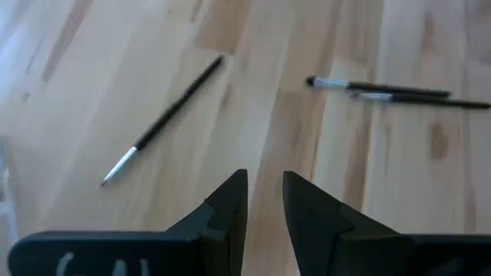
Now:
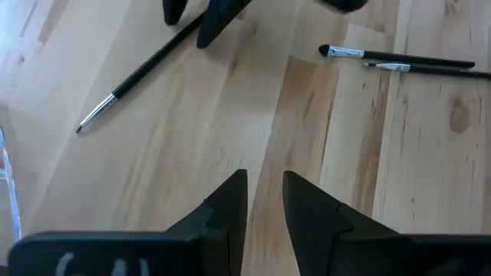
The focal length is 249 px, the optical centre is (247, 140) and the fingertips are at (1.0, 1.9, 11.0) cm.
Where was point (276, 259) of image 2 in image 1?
out of view
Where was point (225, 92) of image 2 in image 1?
[216, 126]
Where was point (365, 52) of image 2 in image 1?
[350, 83]
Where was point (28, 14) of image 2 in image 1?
[34, 51]
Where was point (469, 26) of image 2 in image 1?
[444, 57]
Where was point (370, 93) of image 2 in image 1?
[355, 121]
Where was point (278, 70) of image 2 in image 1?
[268, 101]
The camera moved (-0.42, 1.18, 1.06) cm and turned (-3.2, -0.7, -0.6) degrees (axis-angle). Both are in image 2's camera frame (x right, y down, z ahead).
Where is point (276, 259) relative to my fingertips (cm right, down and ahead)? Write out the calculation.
In image 1: out of view, so can't triangulate
Depth by eye ~ 16.4 cm
Right of the camera = (x - centre x) * depth / focal length = (276 - 247) * 16.4 / 249 = 1.9 cm
Down from the camera = (y - centre y) * depth / focal length = (259 - 140) * 16.4 / 249 = 7.8 cm
From the fingertips = (right, down, depth) - fingertips = (1.9, 7.8, 16.4) - (1.0, 1.9, 11.0) = (0.9, 5.9, 5.4) cm
Between the fingers? no
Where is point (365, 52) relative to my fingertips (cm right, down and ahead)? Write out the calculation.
In image 1: (350, 83)
Lens distortion: small
Without the rotation = (350, 83) rotated by (3.2, 0.7, 0.6) degrees = (356, 69)
Disparity in y = 69 - 52 = 17 px
Pixels from centre = 69 - 140 = -71 px
Depth = (focal length * move down - pixels from centre * move ahead) / disparity = (249 * 1.18 - (-71) * 1.06) / 17 = (293.82 - (-75.26)) / 17 = 369.08 / 17 = 21.7 cm
Right of the camera ~ 10.4 cm
Down from the camera ~ -7.8 cm
From the fingertips = (right, down, depth) - fingertips = (10.4, -7.8, 21.7) - (1.0, 1.9, 11.0) = (9.4, -9.7, 10.7) cm
Between the fingers? no
